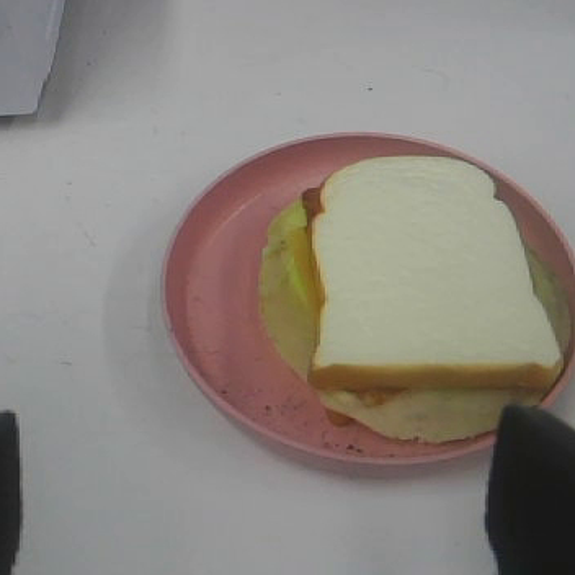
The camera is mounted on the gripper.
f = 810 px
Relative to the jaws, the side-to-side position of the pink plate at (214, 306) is 15 mm left.
